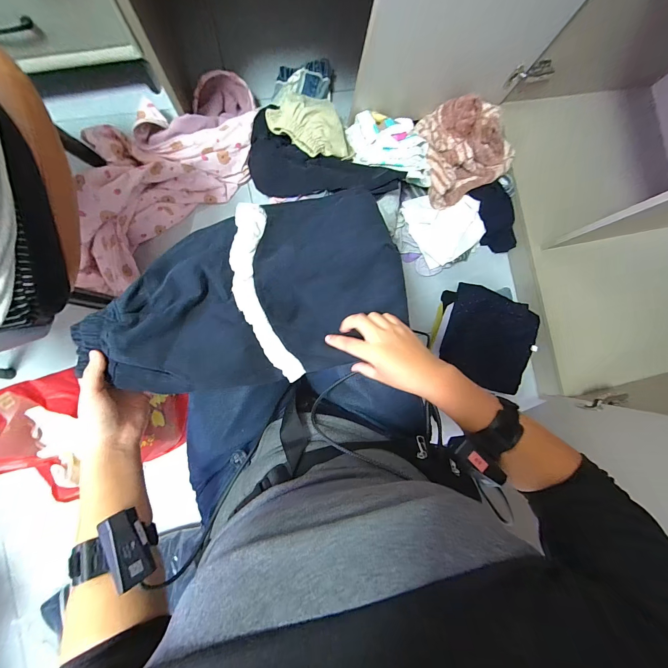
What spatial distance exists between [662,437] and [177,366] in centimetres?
104.4

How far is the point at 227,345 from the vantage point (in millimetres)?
406

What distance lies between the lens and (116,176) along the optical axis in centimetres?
67.8

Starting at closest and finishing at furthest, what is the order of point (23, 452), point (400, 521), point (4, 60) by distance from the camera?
point (400, 521)
point (4, 60)
point (23, 452)

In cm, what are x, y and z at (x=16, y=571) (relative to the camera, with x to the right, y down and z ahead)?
(-86.2, 64.3, 81.0)

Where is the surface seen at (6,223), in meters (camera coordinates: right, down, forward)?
(-0.356, -0.120, 0.325)

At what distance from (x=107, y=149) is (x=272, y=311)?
649 millimetres

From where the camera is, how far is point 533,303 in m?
0.94

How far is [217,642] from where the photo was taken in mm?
169

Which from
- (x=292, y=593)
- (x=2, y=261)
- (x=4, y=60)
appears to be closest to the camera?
(x=292, y=593)

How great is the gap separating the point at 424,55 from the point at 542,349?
903 mm

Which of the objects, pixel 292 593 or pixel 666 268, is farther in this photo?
pixel 666 268

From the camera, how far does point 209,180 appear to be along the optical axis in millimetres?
851

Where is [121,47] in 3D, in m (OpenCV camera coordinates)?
(-0.529, -0.715, 0.745)

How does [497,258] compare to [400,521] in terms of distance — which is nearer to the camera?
[400,521]

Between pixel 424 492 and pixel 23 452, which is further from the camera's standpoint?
pixel 23 452

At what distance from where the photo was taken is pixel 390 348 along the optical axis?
1.281ft

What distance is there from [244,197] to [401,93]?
53.3 cm

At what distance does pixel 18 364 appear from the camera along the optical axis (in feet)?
2.70

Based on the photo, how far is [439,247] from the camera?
88.2 centimetres

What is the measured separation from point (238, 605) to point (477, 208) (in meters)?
1.01

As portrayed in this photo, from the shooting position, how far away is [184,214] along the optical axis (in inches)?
34.55

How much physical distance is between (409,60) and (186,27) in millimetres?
654
